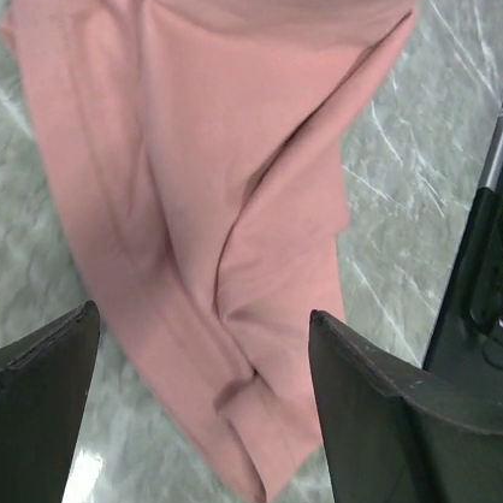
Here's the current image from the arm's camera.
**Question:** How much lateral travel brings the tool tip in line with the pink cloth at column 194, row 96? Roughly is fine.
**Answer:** left: 9 millimetres

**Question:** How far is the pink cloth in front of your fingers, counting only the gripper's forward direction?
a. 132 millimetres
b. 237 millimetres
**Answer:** a

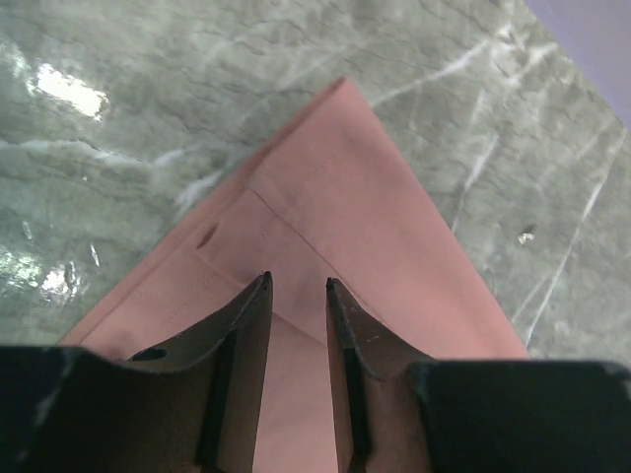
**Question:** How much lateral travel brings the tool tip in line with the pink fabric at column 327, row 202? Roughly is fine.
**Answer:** right: 11 millimetres

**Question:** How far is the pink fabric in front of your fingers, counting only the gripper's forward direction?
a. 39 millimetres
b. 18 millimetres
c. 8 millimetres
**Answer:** a

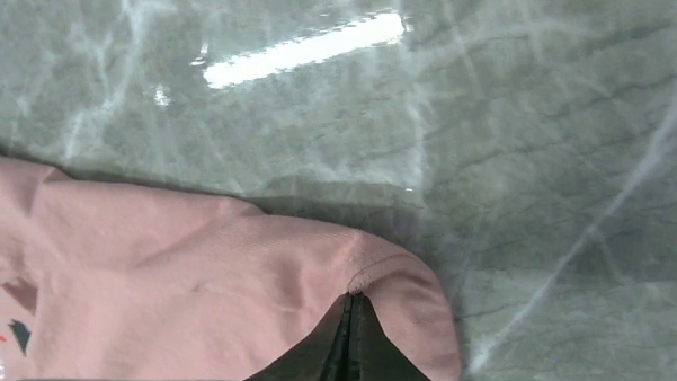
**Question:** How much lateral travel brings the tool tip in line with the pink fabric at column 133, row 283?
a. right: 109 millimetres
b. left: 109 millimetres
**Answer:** b

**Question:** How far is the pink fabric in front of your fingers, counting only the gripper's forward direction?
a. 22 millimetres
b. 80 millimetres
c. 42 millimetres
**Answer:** c

